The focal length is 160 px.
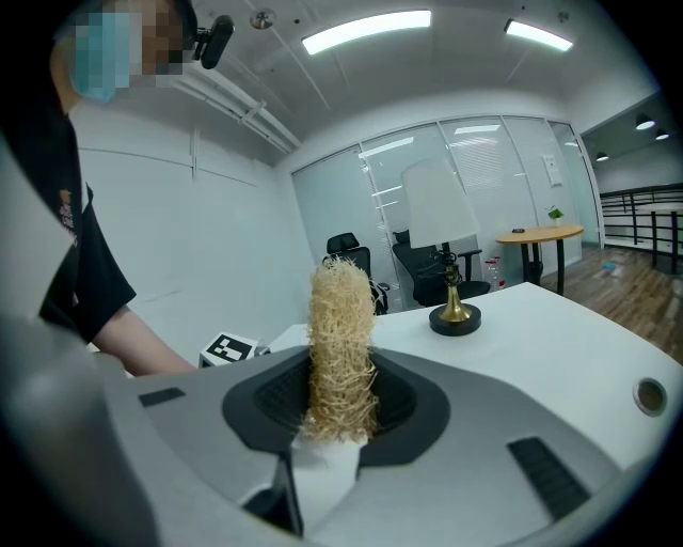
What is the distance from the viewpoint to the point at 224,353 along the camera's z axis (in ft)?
0.557

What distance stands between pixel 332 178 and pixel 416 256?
1.538 m

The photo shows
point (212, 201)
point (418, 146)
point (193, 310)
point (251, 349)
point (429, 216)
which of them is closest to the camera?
point (251, 349)

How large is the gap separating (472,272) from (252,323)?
102.20 inches

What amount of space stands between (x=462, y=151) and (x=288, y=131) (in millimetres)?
2333

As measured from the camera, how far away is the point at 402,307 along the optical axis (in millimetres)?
2081

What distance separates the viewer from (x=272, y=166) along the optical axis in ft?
7.436

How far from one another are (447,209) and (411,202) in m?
0.077

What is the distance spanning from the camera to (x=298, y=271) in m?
2.309

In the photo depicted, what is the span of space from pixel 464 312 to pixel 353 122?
265.4 centimetres

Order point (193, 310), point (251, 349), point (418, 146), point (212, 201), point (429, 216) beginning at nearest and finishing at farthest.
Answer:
point (251, 349) → point (429, 216) → point (193, 310) → point (212, 201) → point (418, 146)

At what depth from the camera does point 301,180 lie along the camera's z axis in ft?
7.238

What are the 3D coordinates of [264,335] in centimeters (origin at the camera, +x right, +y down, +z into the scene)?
(-80.1, 69.5, 153.2)

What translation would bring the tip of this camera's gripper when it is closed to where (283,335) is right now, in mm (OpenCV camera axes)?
(-213, 202, 470)

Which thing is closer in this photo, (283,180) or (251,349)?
(251,349)

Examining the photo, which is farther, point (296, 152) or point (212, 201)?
point (296, 152)

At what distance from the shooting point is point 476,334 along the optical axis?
27.8 cm

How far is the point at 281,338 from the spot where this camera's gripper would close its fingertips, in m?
0.542

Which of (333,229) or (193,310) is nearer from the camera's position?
(193,310)

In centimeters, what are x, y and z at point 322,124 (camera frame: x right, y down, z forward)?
(-26.6, -218.4, 193.4)

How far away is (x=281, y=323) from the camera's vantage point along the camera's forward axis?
1.785 m

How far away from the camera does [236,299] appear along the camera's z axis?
4.418ft

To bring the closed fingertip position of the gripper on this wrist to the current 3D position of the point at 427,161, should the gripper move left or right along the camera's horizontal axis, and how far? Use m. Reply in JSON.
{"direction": "right", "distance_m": 0.180}

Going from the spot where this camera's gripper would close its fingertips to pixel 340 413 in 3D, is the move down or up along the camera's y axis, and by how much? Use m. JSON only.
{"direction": "down", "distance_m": 0.031}

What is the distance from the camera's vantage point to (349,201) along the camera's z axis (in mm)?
2067

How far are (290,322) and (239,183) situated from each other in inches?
71.02

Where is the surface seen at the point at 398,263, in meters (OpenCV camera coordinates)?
(0.750, -0.083, 2.015)
